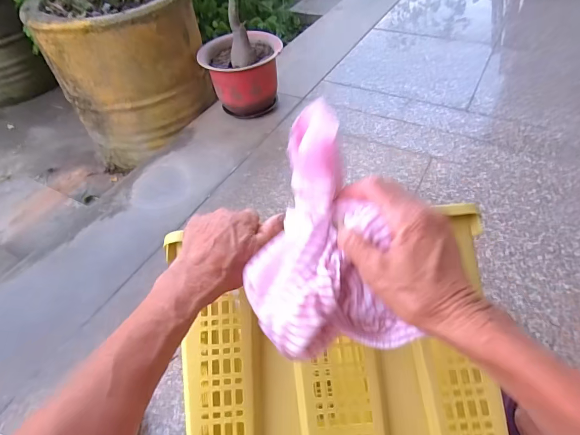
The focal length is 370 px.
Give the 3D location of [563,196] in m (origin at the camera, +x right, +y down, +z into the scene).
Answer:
(0.797, -0.061, 1.075)

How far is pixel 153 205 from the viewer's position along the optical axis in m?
1.166

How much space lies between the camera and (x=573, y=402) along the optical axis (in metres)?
0.202

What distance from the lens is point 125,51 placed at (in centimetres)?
121.2

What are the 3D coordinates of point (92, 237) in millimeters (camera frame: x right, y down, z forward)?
(-586, 61, 1095)

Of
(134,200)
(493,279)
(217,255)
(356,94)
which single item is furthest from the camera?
(356,94)

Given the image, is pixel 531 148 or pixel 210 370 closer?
pixel 210 370

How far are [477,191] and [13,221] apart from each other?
5.288 feet

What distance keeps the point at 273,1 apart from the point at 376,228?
224.5 centimetres

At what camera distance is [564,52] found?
5.369ft

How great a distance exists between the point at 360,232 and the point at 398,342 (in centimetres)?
8.9

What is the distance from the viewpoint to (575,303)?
844 mm

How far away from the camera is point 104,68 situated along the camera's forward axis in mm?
1243

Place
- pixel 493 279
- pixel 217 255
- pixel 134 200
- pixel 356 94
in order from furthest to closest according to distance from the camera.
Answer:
pixel 356 94 → pixel 134 200 → pixel 493 279 → pixel 217 255

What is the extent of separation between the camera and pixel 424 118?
4.534ft

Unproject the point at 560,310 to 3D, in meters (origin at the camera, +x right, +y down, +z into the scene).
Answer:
(0.612, 0.211, 0.835)

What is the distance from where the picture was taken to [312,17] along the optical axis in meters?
2.281

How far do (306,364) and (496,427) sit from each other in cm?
18.2

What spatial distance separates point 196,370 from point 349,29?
209.3 cm

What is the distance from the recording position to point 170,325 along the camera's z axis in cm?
27.8

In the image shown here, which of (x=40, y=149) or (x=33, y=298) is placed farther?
(x=40, y=149)

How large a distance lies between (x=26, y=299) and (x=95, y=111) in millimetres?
722

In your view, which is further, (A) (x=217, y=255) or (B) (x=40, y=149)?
(B) (x=40, y=149)
